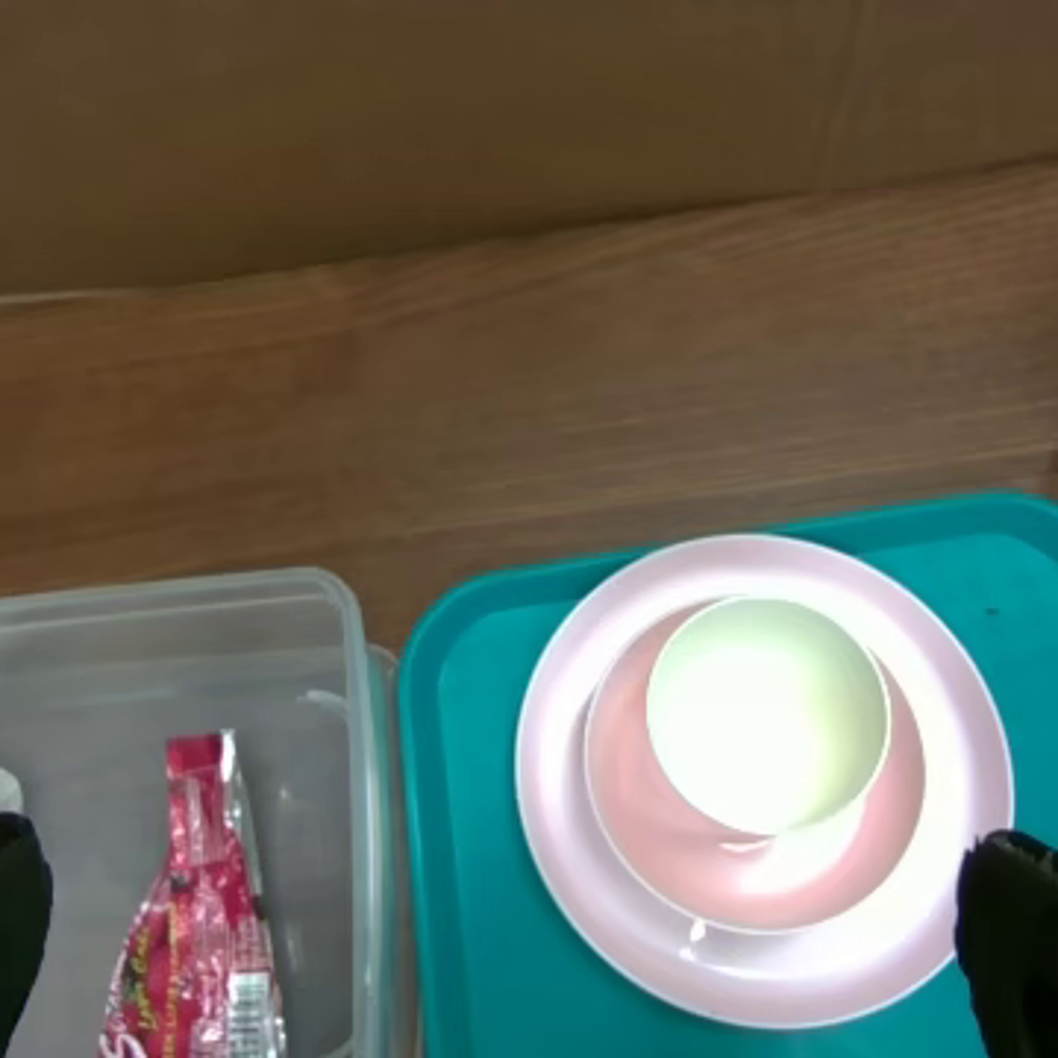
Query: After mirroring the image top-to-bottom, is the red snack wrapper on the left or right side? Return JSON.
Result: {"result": "left"}
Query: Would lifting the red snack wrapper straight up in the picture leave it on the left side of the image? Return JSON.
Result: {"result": "yes"}
